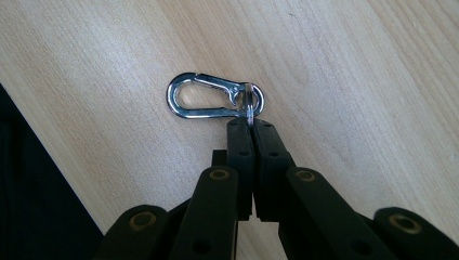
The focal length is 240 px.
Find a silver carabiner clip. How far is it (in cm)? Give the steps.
Location: (233, 88)
Edges: (166, 92), (263, 103)
Apparent size = sqrt((263 - 166)**2 + (103 - 92)**2) = 98 px
True size ~ 4.9 cm
Depth = focal length * true size / apparent size = 240 * 4.9 / 98 = 12.0 cm
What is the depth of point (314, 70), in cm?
12.0
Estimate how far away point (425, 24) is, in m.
0.118
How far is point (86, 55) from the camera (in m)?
0.119
